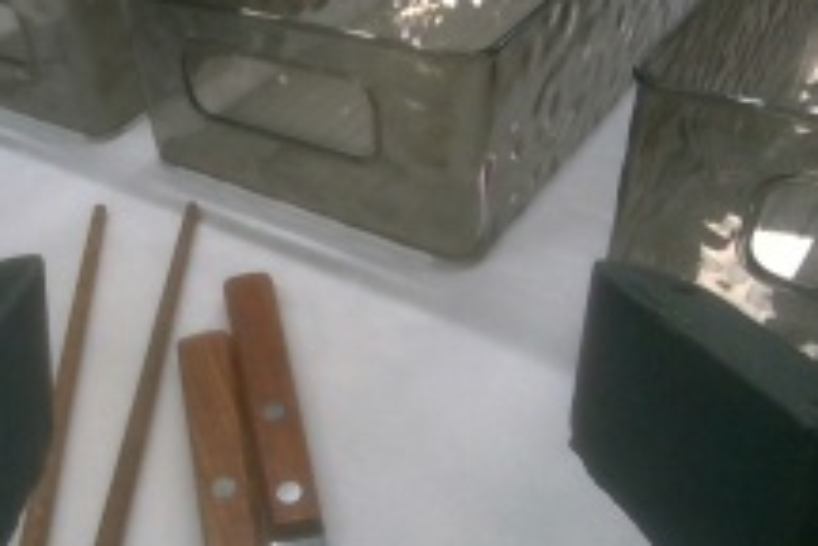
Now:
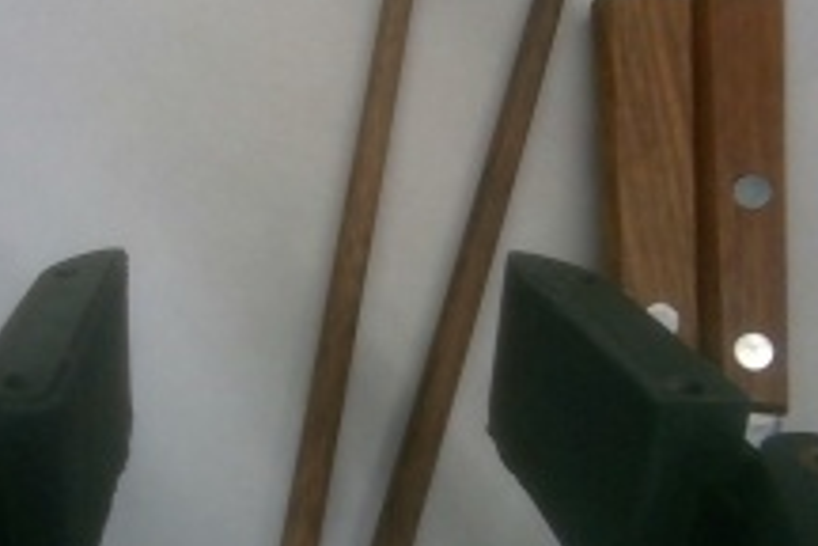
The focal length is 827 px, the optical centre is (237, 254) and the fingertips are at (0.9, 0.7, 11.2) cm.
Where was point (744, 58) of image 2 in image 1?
[259, 349]
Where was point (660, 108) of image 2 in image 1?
[212, 382]
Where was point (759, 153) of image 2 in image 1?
[275, 391]
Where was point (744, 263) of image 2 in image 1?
[275, 448]
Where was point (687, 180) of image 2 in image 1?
[233, 414]
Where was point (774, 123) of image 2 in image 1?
[283, 377]
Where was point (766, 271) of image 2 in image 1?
[290, 449]
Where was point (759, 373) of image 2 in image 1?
[292, 505]
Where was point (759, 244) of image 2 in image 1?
[284, 437]
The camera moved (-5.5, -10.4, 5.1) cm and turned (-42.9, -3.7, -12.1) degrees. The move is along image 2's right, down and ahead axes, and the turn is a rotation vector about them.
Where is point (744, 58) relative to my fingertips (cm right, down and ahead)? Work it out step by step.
Match in image 1: (259, 349)
Lens distortion: small
With the camera's turn undone = (259, 349) rotated by (42.9, 3.7, 12.1) degrees = (380, -339)
Disparity in y = -339 − 58 = -397 px
Pixels from centre = -339 − 254 = -593 px
Depth = (focal length × move down − pixels from centre × move ahead) / disparity = (827 × (-10.4) − (-593) × 5.1) / (-397) = (-8600.8 − (-3024.3)) / (-397) = -5576.5 / (-397) = 14.0 cm
Right of the camera = (x − centre x) × depth / focal length = (744 − 237) × 14.0 / 827 = 8.6 cm
Down from the camera = (y − centre y) × depth / focal length = (58 − 254) × 14.0 / 827 = -3.3 cm
Offset = (right, down, depth) − fingertips = (8.6, -3.3, 14.0) − (0.9, 0.7, 11.2) = (7.7, -4.0, 2.8) cm
Between the fingers? no
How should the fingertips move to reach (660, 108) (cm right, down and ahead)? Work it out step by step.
Match in image 1: (212, 382)
Lens distortion: small
With the camera's turn undone = (212, 382) rotated by (42.9, 3.7, 12.1) degrees = (314, -304)
Disparity in y = -304 − 108 = -412 px
Pixels from centre = -304 − 254 = -558 px
Depth = (focal length × move down − pixels from centre × move ahead) / disparity = (827 × (-10.4) − (-558) × 5.1) / (-412) = (-8600.8 − (-2845.8)) / (-412) = -5755 / (-412) = 14.0 cm
Right of the camera = (x − centre x) × depth / focal length = (660 − 237) × 14.0 / 827 = 7.2 cm
Down from the camera = (y − centre y) × depth / focal length = (108 − 254) × 14.0 / 827 = -2.5 cm
Offset = (right, down, depth) − fingertips = (7.2, -2.5, 14.0) − (0.9, 0.7, 11.2) = (6.3, -3.2, 2.8) cm
Between the fingers? no
